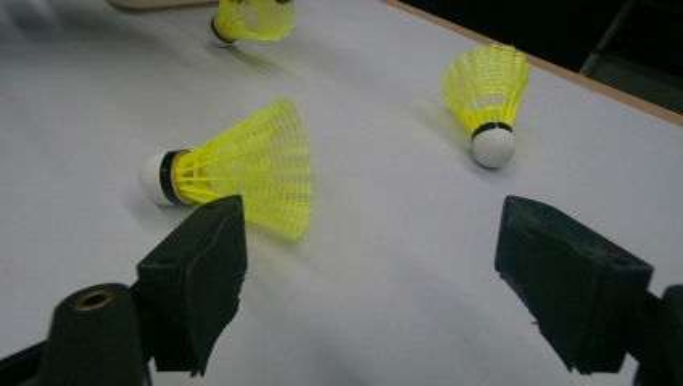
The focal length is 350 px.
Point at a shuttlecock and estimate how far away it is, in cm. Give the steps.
Pixel: (487, 74)
Endpoints: (472, 148), (492, 44)
Apparent size = sqrt((492 - 472)^2 + (148 - 44)^2) = 106 px
Real size ≈ 7.6 cm
Depth = focal length * real size / apparent size = 350 * 7.6 / 106 = 25.1 cm
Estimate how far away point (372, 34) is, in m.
0.392
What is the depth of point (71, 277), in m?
0.144
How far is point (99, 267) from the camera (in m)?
0.148
